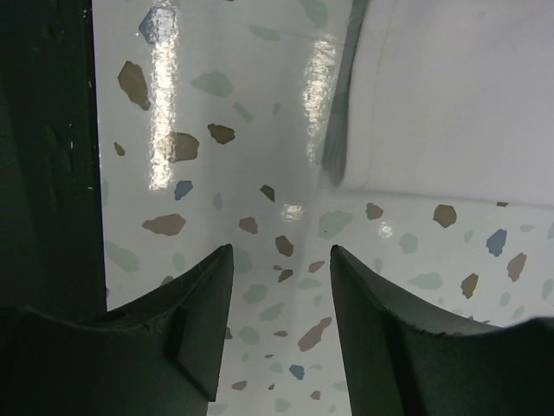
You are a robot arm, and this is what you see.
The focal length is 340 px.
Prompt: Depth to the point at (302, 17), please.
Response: It's 5.5in away.

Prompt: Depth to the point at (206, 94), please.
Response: It's 5.8in away.

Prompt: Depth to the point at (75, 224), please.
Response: It's 6.4in away.

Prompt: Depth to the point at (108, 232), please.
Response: It's 6.7in away.

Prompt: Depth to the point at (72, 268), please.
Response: It's 6.8in away.

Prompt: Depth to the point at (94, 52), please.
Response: It's 5.3in away.

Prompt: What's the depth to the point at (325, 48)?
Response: 5.7in or so.

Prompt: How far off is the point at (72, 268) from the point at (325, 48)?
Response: It's about 6.4in.

